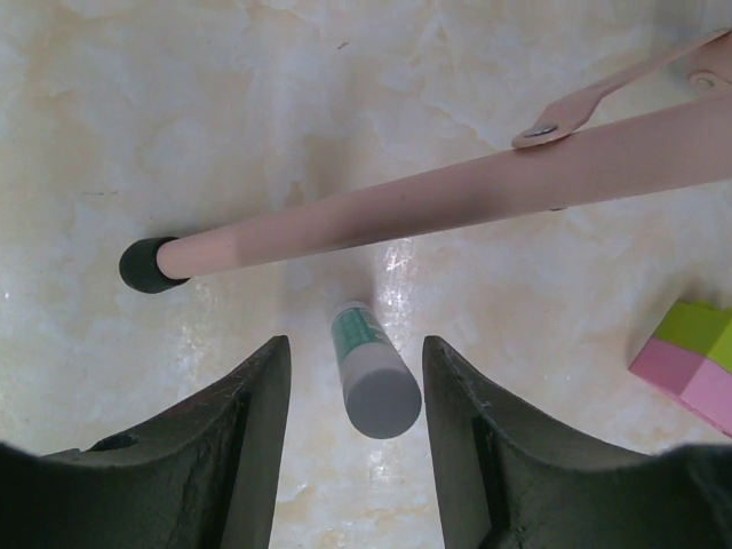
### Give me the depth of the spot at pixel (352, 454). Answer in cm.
22 cm

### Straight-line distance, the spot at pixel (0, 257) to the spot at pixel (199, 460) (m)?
0.17 m

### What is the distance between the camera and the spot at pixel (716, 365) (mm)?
194 mm

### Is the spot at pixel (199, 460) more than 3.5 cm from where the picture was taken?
yes

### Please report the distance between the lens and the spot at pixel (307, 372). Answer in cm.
21 cm

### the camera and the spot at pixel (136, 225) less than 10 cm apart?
no

